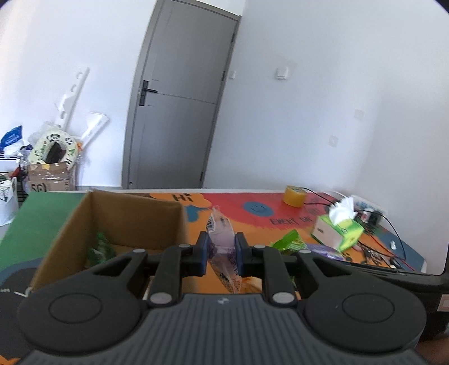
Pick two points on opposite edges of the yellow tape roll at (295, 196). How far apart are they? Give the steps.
Actual size: about 7.7 cm
Edges: (284, 193), (305, 200)
Size in pixels = sqrt((305 - 284)^2 + (200 - 193)^2) = 22 px
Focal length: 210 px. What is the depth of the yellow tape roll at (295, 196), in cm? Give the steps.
Depth = focal length * actual size / size in pixels = 210 * 7.7 / 22 = 73.5 cm
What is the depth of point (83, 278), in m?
0.06
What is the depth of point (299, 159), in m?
1.17
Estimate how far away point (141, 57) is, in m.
1.48
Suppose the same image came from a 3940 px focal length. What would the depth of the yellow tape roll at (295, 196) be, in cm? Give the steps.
Depth = focal length * actual size / size in pixels = 3940 * 7.7 / 22 = 1379.0 cm
